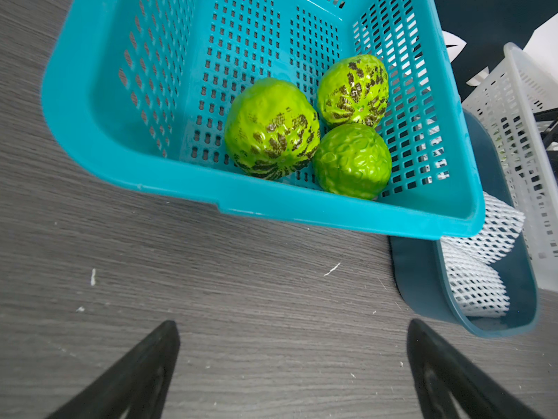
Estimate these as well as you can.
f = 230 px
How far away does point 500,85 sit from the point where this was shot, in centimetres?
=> 32.3 cm
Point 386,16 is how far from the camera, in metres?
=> 0.278 m
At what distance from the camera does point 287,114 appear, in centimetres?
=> 15.7 cm
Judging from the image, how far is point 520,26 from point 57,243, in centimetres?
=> 59.4 cm
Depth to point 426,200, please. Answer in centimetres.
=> 20.3 cm
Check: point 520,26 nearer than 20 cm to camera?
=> no
